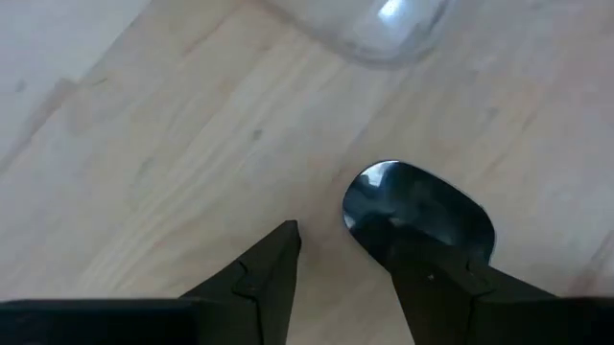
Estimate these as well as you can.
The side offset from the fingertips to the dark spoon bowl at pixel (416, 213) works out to 0.9 inches right.
